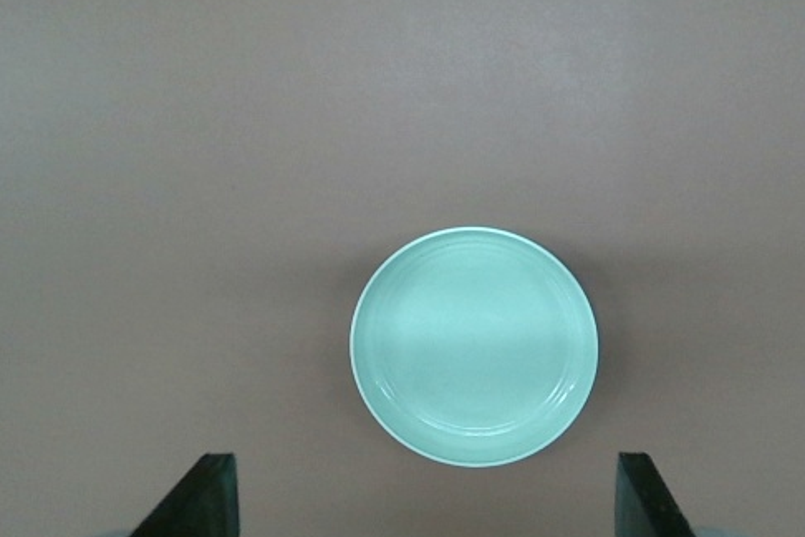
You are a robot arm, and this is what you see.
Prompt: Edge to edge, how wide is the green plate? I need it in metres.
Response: 0.195 meters

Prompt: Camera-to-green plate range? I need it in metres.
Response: 0.526 meters

